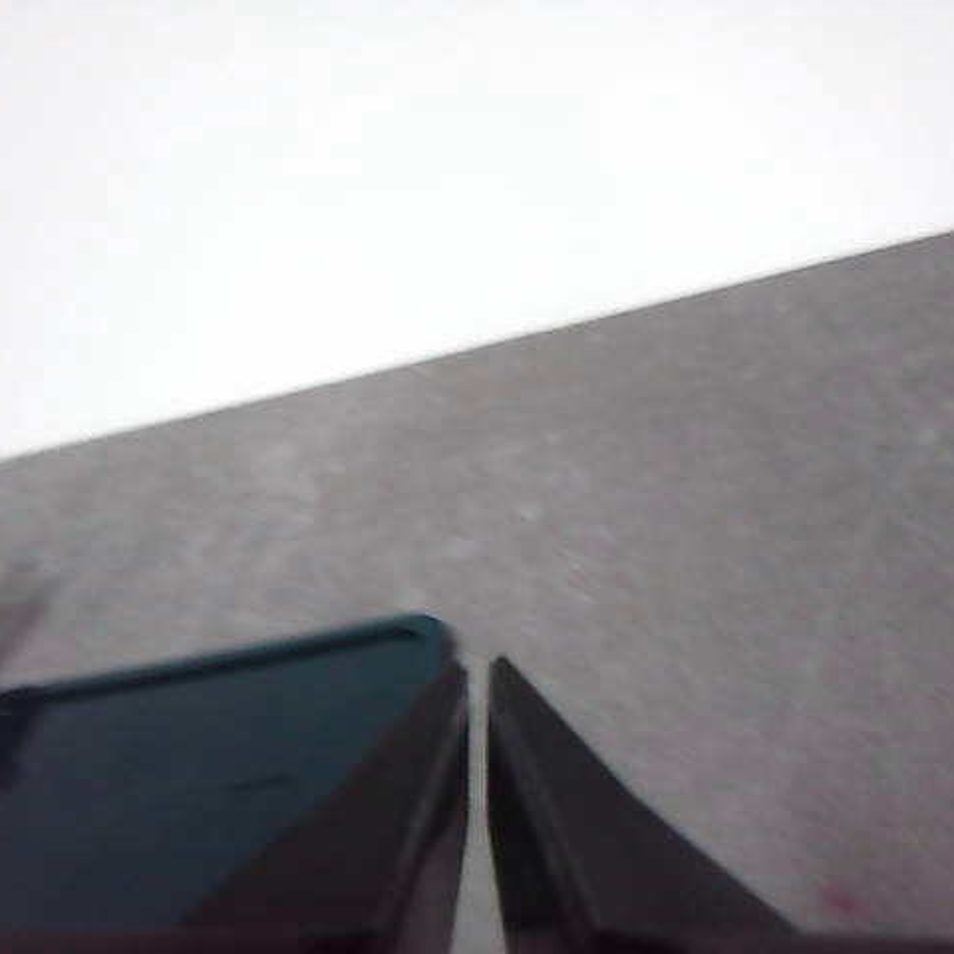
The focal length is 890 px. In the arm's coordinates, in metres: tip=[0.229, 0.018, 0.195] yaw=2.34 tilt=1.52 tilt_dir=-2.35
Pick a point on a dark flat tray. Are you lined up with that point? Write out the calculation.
Dark flat tray: pixel (159, 795)
Going straight down, the gripper lands: below the image
Gap right in the image ≈ -0.190 m
Gap up in the image ≈ 0.189 m
Image right, in the arm's axes = (cos(yaw), sin(yaw)) = (cos(2.34), sin(2.34)) = (-0.696, 0.718)
Image up, in the arm's axes = (-sin(yaw), cos(yaw)) = (-0.718, -0.696)
Move = gap right × image right + gap up × image up = -0.190 × (-0.696, 0.718) + 0.189 × (-0.718, -0.696) = (-0.003, -0.268) m
New position = tip + move = (0.229, 0.018) + (-0.003, -0.268) = (0.226, -0.250) m
Distance to move = √((-0.003)² + (-0.268)²) = 0.268 m
Lined up (within 0.02 m)? 0.268 ≥ 0.02, so no
